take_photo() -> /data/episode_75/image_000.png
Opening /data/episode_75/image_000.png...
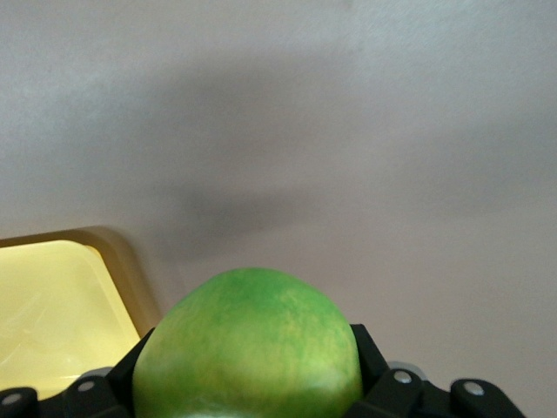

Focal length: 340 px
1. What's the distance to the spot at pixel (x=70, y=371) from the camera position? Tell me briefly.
Estimated at 439 mm.
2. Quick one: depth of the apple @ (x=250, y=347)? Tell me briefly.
Looks like 101 mm.
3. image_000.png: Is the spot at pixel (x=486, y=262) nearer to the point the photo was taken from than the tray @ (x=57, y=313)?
yes
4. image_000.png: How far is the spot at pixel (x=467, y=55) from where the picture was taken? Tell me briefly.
258 mm from the camera.
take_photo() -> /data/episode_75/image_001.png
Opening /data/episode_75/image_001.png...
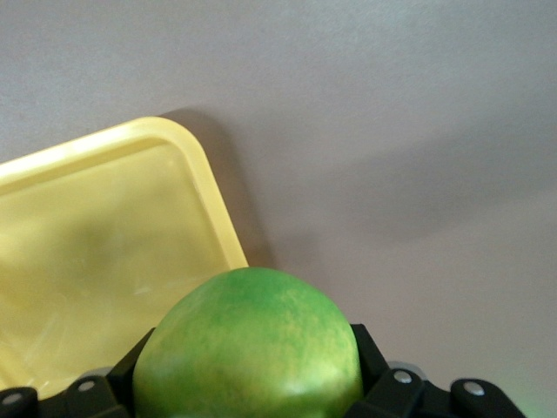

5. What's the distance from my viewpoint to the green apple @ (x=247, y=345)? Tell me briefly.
Estimated at 102 mm.
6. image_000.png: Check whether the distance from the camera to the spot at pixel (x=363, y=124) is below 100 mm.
no
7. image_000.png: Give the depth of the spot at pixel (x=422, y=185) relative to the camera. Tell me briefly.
About 305 mm.
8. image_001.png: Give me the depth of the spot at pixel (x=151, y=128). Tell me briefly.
230 mm, roughly.
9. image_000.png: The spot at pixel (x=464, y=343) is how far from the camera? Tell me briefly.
383 mm, roughly.
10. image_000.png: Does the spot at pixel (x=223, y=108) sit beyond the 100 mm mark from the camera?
yes
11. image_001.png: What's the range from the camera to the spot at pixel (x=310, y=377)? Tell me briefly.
Depth: 99 mm.
